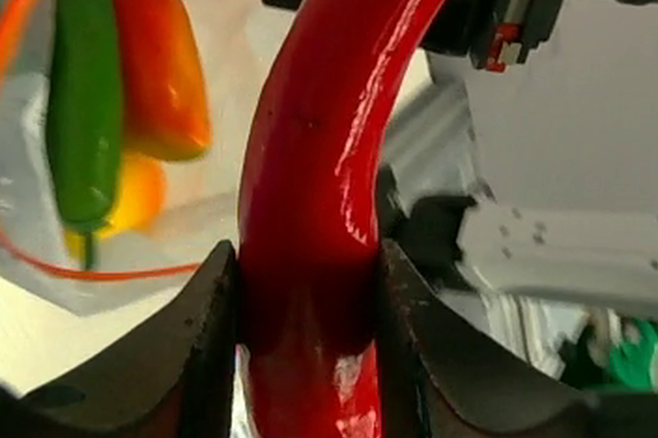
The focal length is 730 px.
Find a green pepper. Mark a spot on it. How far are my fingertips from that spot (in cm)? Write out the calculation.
Where the fingertips would meet: pixel (304, 241), depth ≈ 14.9 cm
Green pepper: pixel (83, 120), depth ≈ 30.2 cm
Ahead = object depth - fingertip depth = 30.2 - 14.9 = 15.3 cm
Right of the fingertips ≈ -9.3 cm
Down from the fingertips ≈ -3.2 cm
Total distance = √(ahead² + right² + down²) = √(15.3² + (-9.3)² + (-3.2)²) = 18.2 cm
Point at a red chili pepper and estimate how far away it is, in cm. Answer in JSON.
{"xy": [307, 214], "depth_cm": 12.5}
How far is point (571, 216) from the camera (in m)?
0.550
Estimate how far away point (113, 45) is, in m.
0.313
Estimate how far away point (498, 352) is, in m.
0.089
